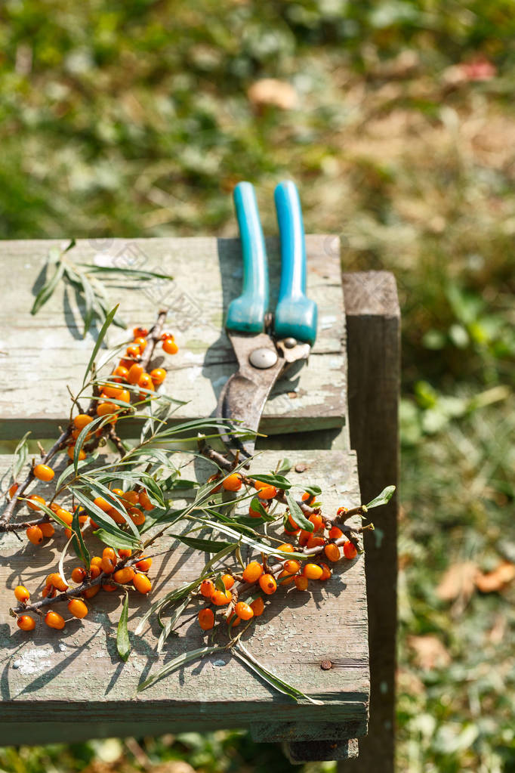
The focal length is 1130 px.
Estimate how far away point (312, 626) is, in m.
0.57
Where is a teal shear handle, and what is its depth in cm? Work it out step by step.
Pixel: (293, 270)
Edge pixels: (286, 180), (297, 340)
Size in the image = √((297 − 286)² + (340 − 180)²) = 160 px
True size ≈ 9.9 cm
Distance from the camera = focal length × true size / size in the image = 1130 × 9.9 / 160 = 69.9 cm
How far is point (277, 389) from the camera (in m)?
0.67
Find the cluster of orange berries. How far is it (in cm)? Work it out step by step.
Pixel: (285, 567)
Edge pixels: (199, 622), (343, 507)
Size in the image = √((343 − 199)² + (622 − 507)²) = 184 px
True size ≈ 9.3 cm
Distance from the camera = focal length × true size / size in the image = 1130 × 9.3 / 184 = 57.1 cm
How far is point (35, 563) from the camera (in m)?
0.59
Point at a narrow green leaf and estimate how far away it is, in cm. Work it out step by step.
Pixel: (269, 675)
Edge pixels: (232, 648), (319, 704)
Size in the image = √((319 − 232)² + (704 − 648)²) = 103 px
True size ≈ 5.1 cm
Distance from the camera = focal length × true size / size in the image = 1130 × 5.1 / 103 = 56.0 cm
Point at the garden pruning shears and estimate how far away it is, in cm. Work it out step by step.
Pixel: (253, 315)
Edge pixels: (246, 457), (283, 183)
Size in the image = √((283 − 246)² + (457 − 183)²) = 276 px
True size ≈ 16.5 cm
Distance from the camera = focal length × true size / size in the image = 1130 × 16.5 / 276 = 67.6 cm
